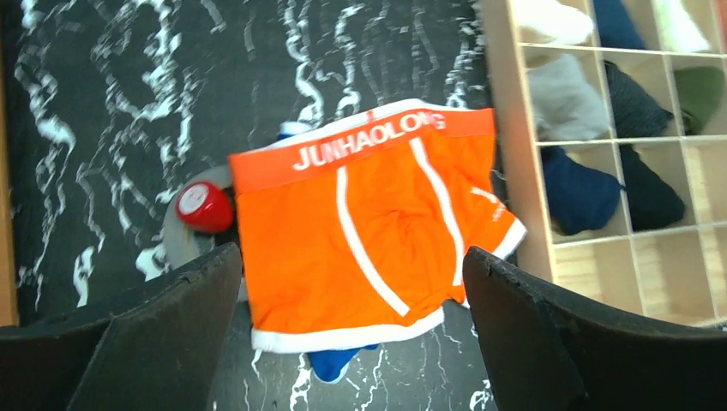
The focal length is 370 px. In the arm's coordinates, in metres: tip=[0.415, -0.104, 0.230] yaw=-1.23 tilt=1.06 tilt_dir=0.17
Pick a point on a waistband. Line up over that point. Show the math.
Waistband: pixel (309, 154)
Where the gripper would land: (296, 259)
Gap right in the image ~ 0.009 m
Gap up in the image ~ 0.091 m
Image right, in the arm's axes = (cos(yaw), sin(yaw)) = (cos(-1.23), sin(-1.23)) = (0.334, -0.942)
Image up, in the arm's axes = (-sin(yaw), cos(yaw)) = (0.942, 0.334)
Move = gap right * image right + gap up * image up = 0.009 * (0.334, -0.942) + 0.091 * (0.942, 0.334) = (0.089, 0.022) m
Goal = tip + move = (0.415, -0.104) + (0.089, 0.022) = (0.504, -0.082) m
Distance to move = sqrt(0.089**2 + 0.022**2) = 0.092 m
Lined up before the move (within 0.02 m)? 0.092 >= 0.02, so no
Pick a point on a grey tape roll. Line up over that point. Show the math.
Grey tape roll: pixel (183, 247)
Where the gripper would land: (296, 259)
Gap right in the image ~ -0.087 m
Gap up in the image ~ 0.009 m
Image right, in the arm's axes = (cos(yaw), sin(yaw)) = (cos(-1.23), sin(-1.23)) = (0.334, -0.942)
Image up, in the arm's axes = (-sin(yaw), cos(yaw)) = (0.942, 0.334)
Move = gap right * image right + gap up * image up = -0.087 * (0.334, -0.942) + 0.009 * (0.942, 0.334) = (-0.021, 0.085) m
Goal = tip + move = (0.415, -0.104) + (-0.021, 0.085) = (0.394, -0.019) m
Distance to move = sqrt((-0.021)**2 + 0.085**2) = 0.088 m
Lined up before the move (within 0.02 m)? 0.088 >= 0.02, so no
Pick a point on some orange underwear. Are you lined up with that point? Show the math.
Orange underwear: pixel (369, 205)
Where the gripper would land: (296, 259)
Gap right in the image ~ 0.069 m
Gap up in the image ~ 0.052 m
Image right, in the arm's axes = (cos(yaw), sin(yaw)) = (cos(-1.23), sin(-1.23)) = (0.334, -0.942)
Image up, in the arm's axes = (-sin(yaw), cos(yaw)) = (0.942, 0.334)
Move = gap right * image right + gap up * image up = 0.069 * (0.334, -0.942) + 0.052 * (0.942, 0.334) = (0.072, -0.048) m
Goal = tip + move = (0.415, -0.104) + (0.072, -0.048) = (0.487, -0.152) m
Distance to move = sqrt(0.072**2 + (-0.048)**2) = 0.087 m
Lined up (within 0.02 m)? 0.087 >= 0.02, so no
